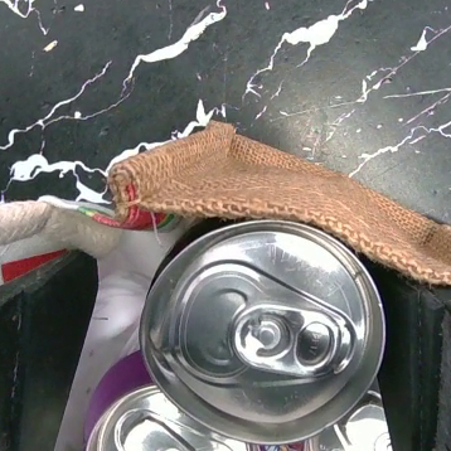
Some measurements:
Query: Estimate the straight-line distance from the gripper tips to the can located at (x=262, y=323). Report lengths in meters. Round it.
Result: The gap is 0.04 m.
